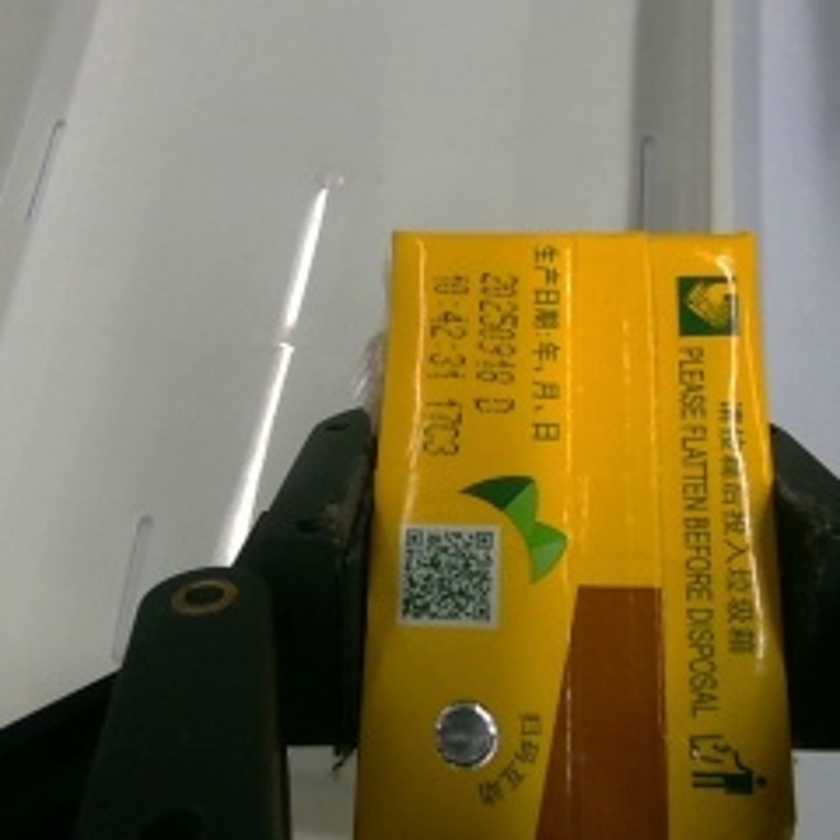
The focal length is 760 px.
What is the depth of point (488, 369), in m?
0.086
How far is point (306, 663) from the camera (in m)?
0.075
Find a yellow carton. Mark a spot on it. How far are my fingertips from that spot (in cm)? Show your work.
Where the fingertips would meet: pixel (541, 470), depth: about 11.4 cm
Yellow carton: pixel (554, 390), depth: about 8.5 cm
Forward = object depth - fingertip depth = 8.5 - 11.4 = -2.9 cm
Right of the fingertips: about -0.1 cm
Down from the fingertips: about -1.1 cm
Straight-line distance = sqrt(forward^2 + right^2 + down^2) = sqrt((-2.9)^2 + (-0.1)^2 + (-1.1)^2) = 3.1 cm
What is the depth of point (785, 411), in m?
0.186
